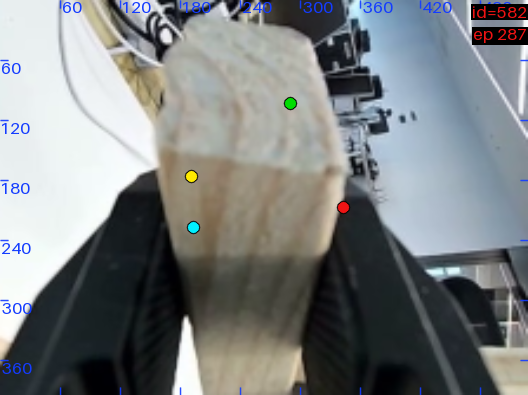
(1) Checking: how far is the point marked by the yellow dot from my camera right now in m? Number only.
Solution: 0.057
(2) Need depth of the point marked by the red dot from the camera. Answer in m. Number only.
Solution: 0.071
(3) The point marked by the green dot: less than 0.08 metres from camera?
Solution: yes
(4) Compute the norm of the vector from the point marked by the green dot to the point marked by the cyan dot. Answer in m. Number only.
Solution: 0.023
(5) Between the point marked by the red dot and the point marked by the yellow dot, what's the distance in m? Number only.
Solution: 0.027
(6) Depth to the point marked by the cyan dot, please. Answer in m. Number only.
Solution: 0.062
